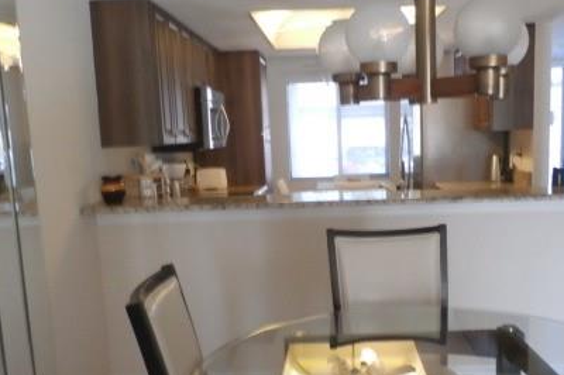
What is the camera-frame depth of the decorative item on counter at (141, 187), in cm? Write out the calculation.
Edges: (126, 188), (156, 188)
Real span parallel to the image plane ≈ 17.5 cm
Apparent span = 156 − 126 = 30 px
Focal length ≈ 650 px
Distance = focal length × real span / apparent span = 650 × 17.5 / 30 = 379.2 cm
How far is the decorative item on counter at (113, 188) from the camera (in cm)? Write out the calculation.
Edges: (113, 175), (113, 206)
Real span parallel to the image plane ≈ 16.8 cm
Apparent span = 206 − 175 = 31 px
Distance = focal length × real span / apparent span = 650 × 16.8 / 31 = 352.3 cm
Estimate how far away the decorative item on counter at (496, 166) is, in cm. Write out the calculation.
Edges: (495, 153), (495, 184)
Real span parallel to the image plane ≈ 18.7 cm
Apparent span = 184 − 153 = 31 px
Distance = focal length × real span / apparent span = 650 × 18.7 / 31 = 392.1 cm
